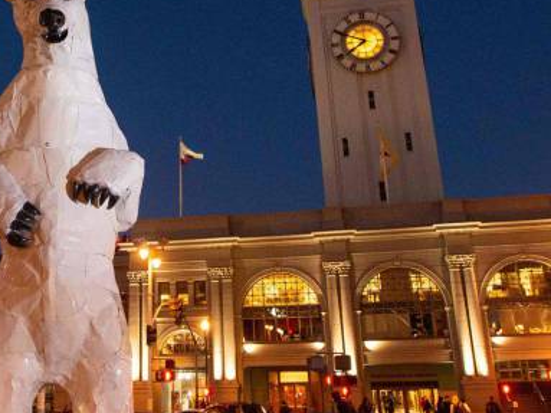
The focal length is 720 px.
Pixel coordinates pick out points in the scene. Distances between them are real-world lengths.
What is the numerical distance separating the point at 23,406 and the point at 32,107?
9.68 ft

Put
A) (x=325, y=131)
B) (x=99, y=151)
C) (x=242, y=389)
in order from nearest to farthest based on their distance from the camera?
(x=99, y=151)
(x=242, y=389)
(x=325, y=131)

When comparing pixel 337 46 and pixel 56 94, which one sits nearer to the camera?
pixel 56 94

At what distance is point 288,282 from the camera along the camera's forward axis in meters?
38.3

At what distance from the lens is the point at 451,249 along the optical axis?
37451mm

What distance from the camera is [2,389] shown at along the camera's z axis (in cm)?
644

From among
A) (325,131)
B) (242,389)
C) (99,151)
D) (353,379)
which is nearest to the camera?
(99,151)

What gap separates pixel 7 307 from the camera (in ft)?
21.9

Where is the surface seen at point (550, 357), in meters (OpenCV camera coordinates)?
(12.05, 6.67, 36.57)

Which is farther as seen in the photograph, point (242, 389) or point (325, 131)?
point (325, 131)

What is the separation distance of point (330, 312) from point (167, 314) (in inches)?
322

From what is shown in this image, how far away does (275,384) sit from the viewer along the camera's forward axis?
1445 inches

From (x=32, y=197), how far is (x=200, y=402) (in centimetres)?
3083

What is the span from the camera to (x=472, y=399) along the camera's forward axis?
35.0 meters

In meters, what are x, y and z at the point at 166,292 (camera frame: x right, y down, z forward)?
(-5.85, 4.52, 37.93)

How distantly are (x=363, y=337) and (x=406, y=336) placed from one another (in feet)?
6.49

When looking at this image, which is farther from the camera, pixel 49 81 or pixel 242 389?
pixel 242 389

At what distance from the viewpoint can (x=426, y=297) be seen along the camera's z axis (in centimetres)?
3750

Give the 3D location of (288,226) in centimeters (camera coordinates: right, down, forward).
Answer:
(50, 99, 3900)

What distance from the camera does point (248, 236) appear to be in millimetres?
38810

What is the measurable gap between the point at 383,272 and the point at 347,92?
12.8 meters

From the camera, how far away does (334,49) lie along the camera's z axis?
151 feet

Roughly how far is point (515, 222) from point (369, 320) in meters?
8.47
